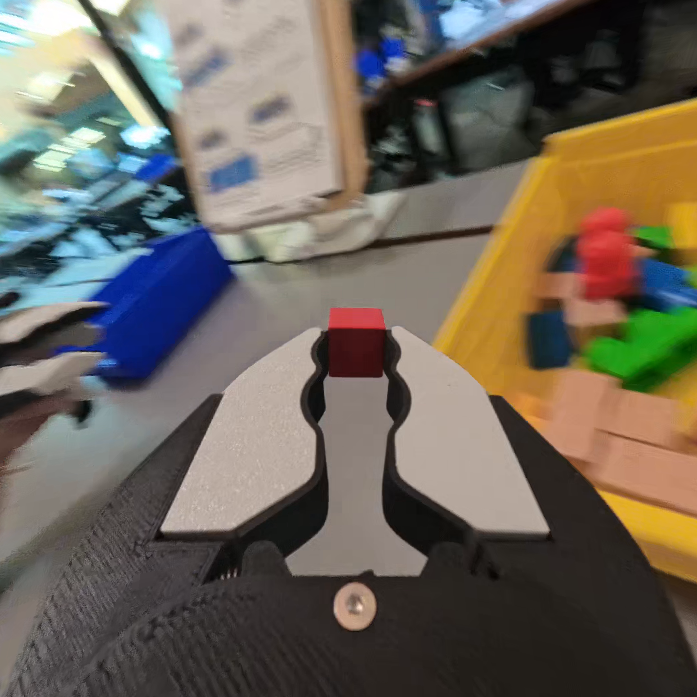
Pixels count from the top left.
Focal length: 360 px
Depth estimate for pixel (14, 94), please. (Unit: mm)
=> 4425
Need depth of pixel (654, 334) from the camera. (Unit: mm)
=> 216
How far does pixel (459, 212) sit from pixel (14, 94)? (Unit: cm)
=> 634.7
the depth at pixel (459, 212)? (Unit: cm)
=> 49.8
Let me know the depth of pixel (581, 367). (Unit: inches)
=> 10.3
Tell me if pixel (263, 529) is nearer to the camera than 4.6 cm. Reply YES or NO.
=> NO
